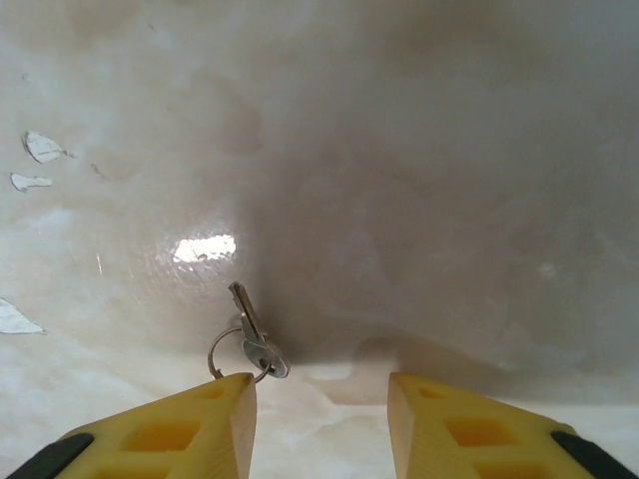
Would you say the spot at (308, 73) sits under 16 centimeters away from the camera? yes
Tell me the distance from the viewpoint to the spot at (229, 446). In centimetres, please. around 6.8 centimeters
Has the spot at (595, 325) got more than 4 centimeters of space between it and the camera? yes
